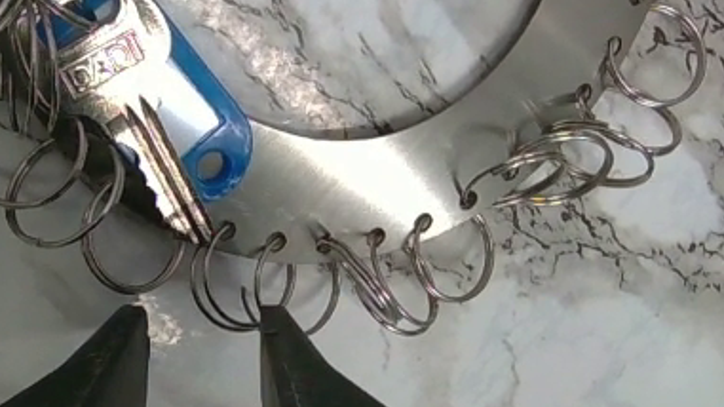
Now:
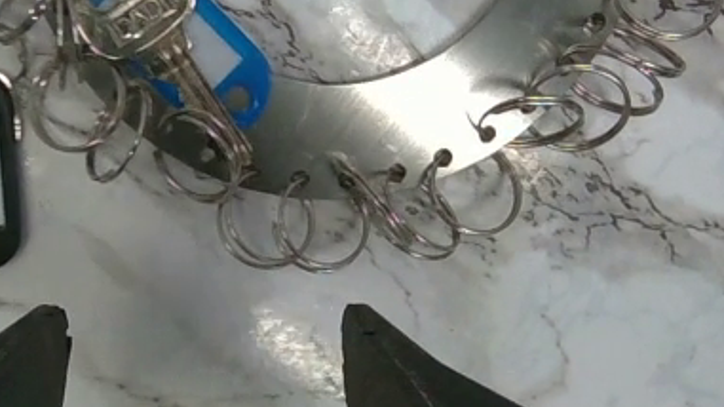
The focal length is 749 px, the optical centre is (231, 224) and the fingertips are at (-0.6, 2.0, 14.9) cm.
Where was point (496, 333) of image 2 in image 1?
[461, 360]
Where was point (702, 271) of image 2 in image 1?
[642, 295]
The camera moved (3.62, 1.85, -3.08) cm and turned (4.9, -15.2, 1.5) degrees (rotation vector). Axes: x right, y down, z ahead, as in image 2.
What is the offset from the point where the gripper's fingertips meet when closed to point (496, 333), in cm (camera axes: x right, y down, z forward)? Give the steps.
Same point in image 1: (461, 360)
Lens distortion: small
Corrected for the turn = (461, 360) rotated by (-4.9, 15.2, -1.5) degrees = (717, 441)
Parallax in x = 717 - 496 = 221 px
Pixels from centre = 717 - 231 = 486 px
Depth = (focal length * move right - pixels from centre * move ahead) / parallax = (749 * 3.62 - 486 * (-3.08)) / 221 = (2711.38 - (-1496.88)) / 221 = 4208.26 / 221 = 19.0 cm
Right of the camera = (x - centre x) * depth / focal length = (496 - 231) * 19.0 / 749 = 6.7 cm
Down from the camera = (y - centre y) * depth / focal length = (333 - 224) * 19.0 / 749 = 2.8 cm
From the fingertips = (right, down, depth) - fingertips = (6.7, 2.8, 19.0) - (-0.6, 2.0, 14.9) = (7.3, 0.8, 4.1) cm
Between the fingers? no
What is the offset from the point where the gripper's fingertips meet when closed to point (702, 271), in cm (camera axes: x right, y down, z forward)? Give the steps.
Same point in image 1: (642, 295)
Lens distortion: small
Corrected for the turn = (642, 295) rotated by (-4.9, 15.2, -1.5) degrees = (965, 367)
Parallax in x = 965 - 702 = 263 px
Pixels from centre = 965 - 231 = 734 px
Depth = (focal length * move right - pixels from centre * move ahead) / parallax = (749 * 3.62 - 734 * (-3.08)) / 263 = (2711.38 - (-2260.72)) / 263 = 4972.1 / 263 = 18.9 cm
Right of the camera = (x - centre x) * depth / focal length = (702 - 231) * 18.9 / 749 = 11.9 cm
Down from the camera = (y - centre y) * depth / focal length = (271 - 224) * 18.9 / 749 = 1.2 cm
From the fingertips = (right, down, depth) - fingertips = (11.9, 1.2, 18.9) - (-0.6, 2.0, 14.9) = (12.5, -0.8, 4.0) cm
Between the fingers? no
